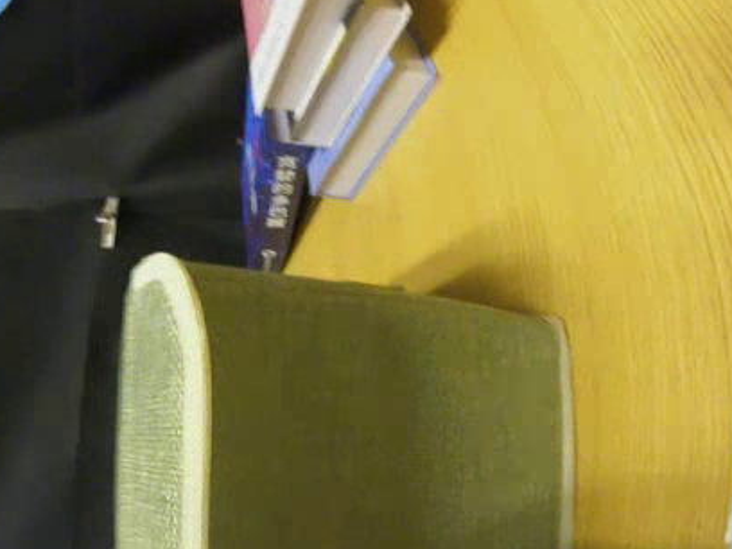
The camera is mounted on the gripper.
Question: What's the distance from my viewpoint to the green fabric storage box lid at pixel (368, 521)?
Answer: That's 162mm.

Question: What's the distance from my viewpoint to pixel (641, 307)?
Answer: That's 206mm.

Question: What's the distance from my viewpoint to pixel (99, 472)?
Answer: That's 907mm.

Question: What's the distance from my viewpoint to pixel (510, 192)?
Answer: That's 293mm.

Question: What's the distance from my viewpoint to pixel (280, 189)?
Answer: That's 498mm.

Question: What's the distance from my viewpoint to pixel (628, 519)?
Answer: That's 188mm.

